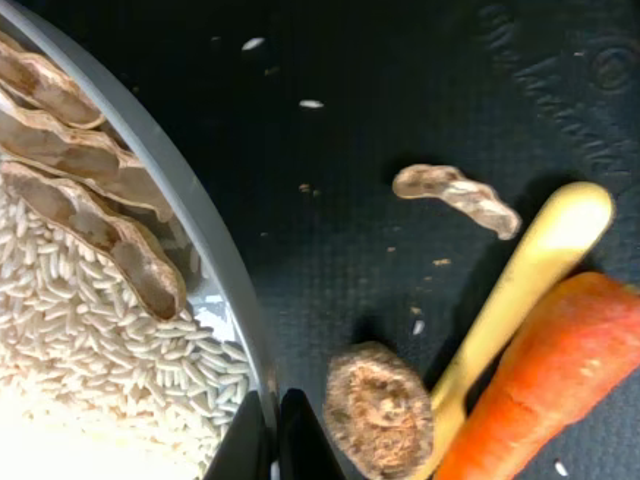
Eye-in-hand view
<question>In this picture, how far from the camera is the spot at pixel column 563, row 287?</question>
<answer>The spot at pixel column 563, row 287 sits about 16.8 cm away.</answer>
<question>Estimate depth: the orange carrot located at column 544, row 378.</question>
<answer>That's 16.6 cm.</answer>
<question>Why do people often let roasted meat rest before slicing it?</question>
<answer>Resting helps the meat hold on to more of its juices when it is cut.</answer>
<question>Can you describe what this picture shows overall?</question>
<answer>A round container with pale, rice-like grains and some open peanut-like shells sits at the left on a dark, textured surface. To the right are a carrot, a yellow stick-shaped object, a rough brown lump and another piece of shell. A few loose grains and crumbs are scattered about, and the dark tips of a gripper show at the bottom edge.</answer>
<question>how far away is the spot at pixel column 634, row 363 from the camera in this shot</question>
<answer>That's 15.8 cm.</answer>
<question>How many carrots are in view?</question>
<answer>Just one</answer>
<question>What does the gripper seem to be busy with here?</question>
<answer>Possibly sorting or moving food items; it isn't certain</answer>
